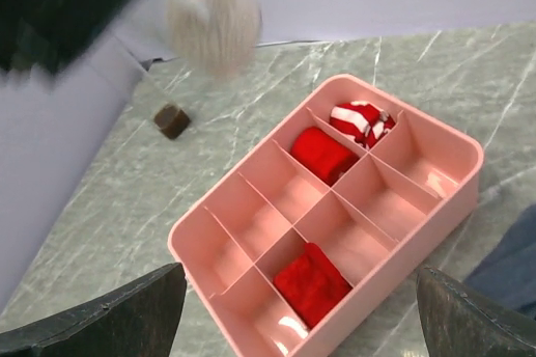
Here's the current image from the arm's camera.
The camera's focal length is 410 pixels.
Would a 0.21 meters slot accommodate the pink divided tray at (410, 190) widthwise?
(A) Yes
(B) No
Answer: B
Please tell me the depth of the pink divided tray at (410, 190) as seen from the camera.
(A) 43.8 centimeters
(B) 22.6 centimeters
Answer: A
